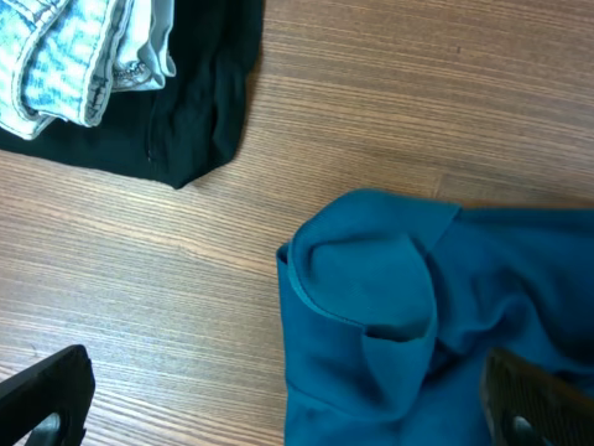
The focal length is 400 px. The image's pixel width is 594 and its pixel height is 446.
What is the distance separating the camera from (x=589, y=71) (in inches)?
10.31

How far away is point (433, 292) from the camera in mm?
262

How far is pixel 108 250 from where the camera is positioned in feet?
0.948

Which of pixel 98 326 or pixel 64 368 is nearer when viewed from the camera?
pixel 64 368

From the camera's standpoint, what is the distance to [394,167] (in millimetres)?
275

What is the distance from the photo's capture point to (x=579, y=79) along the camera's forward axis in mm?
263

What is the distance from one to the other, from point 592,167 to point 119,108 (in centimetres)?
30.6

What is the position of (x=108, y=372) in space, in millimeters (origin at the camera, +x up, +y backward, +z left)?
(-115, -304, 145)

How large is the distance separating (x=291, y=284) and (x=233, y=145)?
0.101m

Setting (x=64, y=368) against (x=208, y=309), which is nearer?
(x=64, y=368)

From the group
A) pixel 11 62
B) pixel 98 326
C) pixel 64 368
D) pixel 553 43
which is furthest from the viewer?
pixel 98 326

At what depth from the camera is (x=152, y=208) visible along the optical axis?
0.283 metres

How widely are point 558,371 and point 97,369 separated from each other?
33.0 centimetres

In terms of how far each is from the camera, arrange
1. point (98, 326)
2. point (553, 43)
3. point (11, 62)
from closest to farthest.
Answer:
point (11, 62)
point (553, 43)
point (98, 326)

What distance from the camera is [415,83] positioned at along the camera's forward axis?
0.266 meters

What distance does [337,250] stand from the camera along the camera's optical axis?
26.3 centimetres

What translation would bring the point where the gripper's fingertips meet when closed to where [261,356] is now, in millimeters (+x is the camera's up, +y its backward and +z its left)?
(-65, -204, 24)

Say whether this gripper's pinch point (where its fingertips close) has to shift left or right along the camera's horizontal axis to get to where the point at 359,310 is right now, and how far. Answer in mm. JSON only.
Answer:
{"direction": "right", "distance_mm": 44}

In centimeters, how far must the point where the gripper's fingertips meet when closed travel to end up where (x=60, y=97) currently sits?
18.1

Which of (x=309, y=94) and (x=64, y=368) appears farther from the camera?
(x=309, y=94)

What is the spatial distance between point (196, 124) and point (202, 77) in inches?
1.10

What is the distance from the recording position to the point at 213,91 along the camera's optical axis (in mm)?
244

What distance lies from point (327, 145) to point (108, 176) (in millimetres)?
155

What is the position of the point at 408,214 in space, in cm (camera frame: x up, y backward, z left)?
(0.5, -26.2, -7.2)

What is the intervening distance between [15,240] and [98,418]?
151 mm

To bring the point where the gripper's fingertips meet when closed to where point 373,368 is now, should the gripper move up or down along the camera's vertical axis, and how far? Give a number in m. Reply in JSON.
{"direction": "down", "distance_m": 0.063}

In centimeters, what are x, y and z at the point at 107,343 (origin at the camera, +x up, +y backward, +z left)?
(-9.2, -30.1, 14.5)
